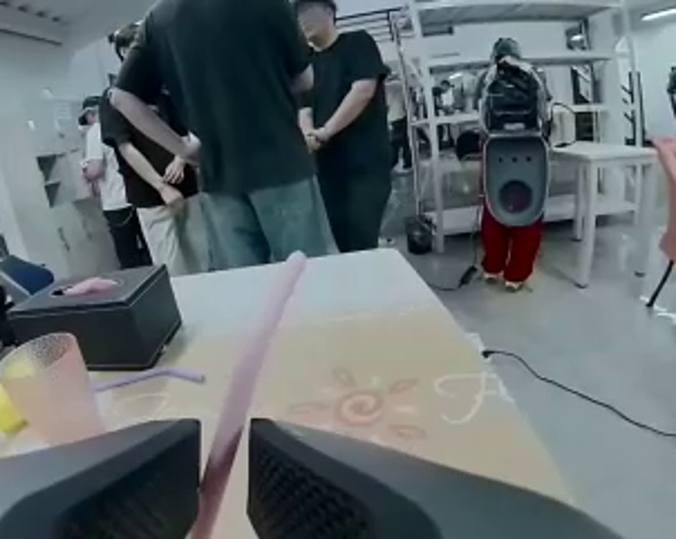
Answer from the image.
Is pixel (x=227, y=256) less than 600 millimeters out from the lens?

no

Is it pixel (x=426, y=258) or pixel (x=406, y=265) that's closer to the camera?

pixel (x=406, y=265)

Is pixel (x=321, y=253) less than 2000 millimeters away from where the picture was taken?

yes

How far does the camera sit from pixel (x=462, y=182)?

3033 millimeters

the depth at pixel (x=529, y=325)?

1793 millimeters

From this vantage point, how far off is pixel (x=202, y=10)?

745 millimeters

